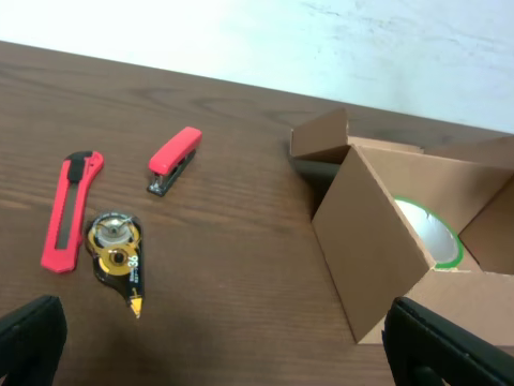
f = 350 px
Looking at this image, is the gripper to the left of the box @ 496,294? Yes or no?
Yes.

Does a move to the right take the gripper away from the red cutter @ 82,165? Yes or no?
Yes.

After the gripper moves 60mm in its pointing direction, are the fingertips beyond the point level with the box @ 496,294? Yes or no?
No.

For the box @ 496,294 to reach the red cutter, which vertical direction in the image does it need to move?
Up.

